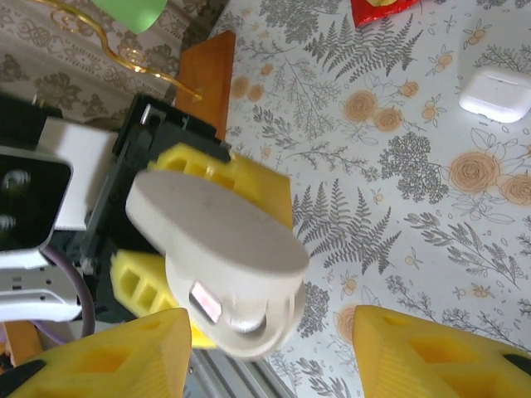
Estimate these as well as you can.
> Could you tell me how far to the left or right the red snack packet is from the fingers? I need it in inches.
Right by 4.8 inches.
> Along the approach axis only, how far from the fingertips to the red snack packet? I need it in inches.
Roughly 15.1 inches.
> Would you say the end effector should go up or down, in its camera view, to point directly at the red snack packet?
Up.
